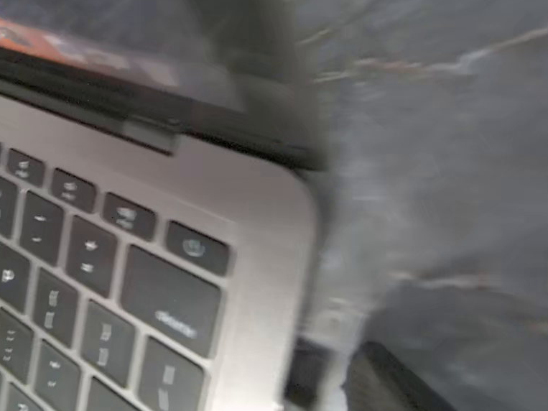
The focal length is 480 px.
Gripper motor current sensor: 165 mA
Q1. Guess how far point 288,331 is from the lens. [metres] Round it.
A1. It's about 0.11m away.

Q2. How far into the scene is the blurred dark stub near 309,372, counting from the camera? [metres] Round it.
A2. Estimated at 0.11m.

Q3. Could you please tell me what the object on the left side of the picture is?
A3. It is an open laptop.

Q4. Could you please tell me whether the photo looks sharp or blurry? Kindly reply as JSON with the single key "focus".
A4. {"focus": "blurry"}

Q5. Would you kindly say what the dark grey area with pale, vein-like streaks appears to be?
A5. It appears to be a marble-look stone surface.

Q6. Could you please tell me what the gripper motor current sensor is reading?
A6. The gripper motor current sensor is reading 165 mA.

